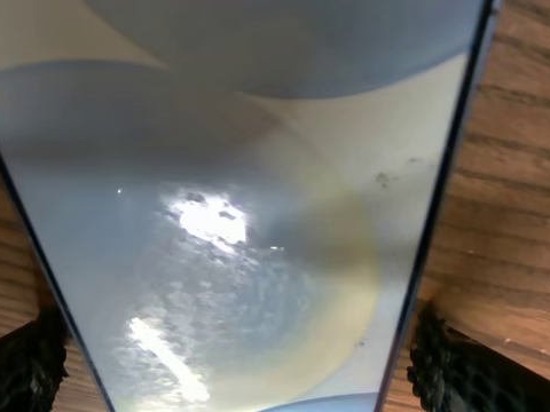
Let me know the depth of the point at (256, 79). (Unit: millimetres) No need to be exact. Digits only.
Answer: 54
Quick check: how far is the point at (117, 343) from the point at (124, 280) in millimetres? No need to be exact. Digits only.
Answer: 20
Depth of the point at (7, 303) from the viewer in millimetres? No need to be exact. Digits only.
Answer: 86
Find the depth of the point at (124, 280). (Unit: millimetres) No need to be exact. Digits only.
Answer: 73
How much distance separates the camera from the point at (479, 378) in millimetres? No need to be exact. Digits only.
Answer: 75
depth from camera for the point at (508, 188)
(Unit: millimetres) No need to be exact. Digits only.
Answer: 78
